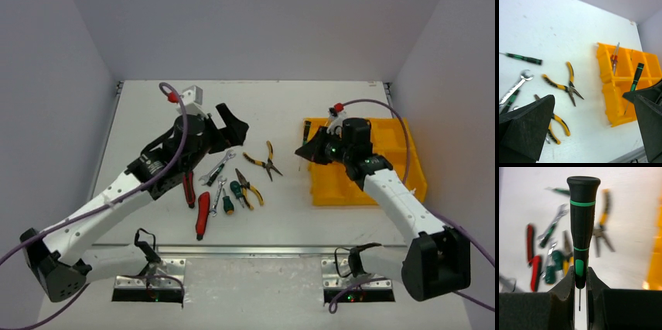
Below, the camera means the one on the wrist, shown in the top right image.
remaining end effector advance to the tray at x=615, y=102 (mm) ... 170
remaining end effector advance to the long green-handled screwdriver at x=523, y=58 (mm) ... 229
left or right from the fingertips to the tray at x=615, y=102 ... right
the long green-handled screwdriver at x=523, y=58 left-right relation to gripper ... left
